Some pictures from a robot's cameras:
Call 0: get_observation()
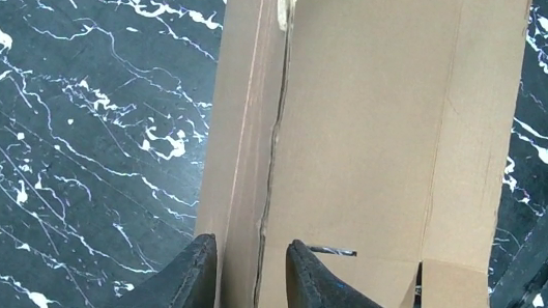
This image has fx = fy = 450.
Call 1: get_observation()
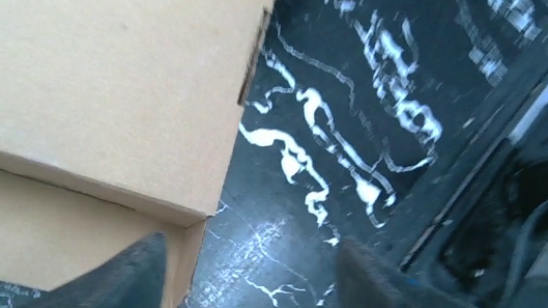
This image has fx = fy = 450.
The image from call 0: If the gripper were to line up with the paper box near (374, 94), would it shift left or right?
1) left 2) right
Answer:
2
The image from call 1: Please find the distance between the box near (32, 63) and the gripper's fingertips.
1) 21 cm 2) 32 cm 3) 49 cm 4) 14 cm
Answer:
4
